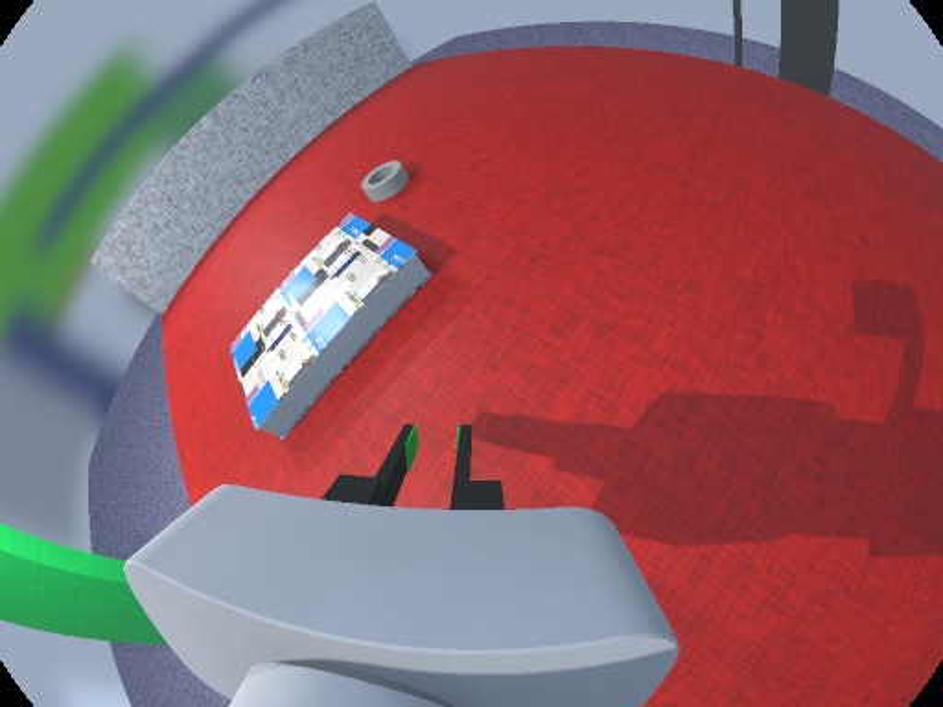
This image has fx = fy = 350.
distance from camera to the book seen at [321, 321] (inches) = 9.7
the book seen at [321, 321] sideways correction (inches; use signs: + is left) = 3.8
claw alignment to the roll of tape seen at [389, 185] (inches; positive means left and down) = (2.9, -7.6)
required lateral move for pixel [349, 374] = left
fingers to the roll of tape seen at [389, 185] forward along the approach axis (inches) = 7.7
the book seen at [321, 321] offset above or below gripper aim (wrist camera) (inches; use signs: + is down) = -2.1
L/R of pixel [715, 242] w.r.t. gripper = right
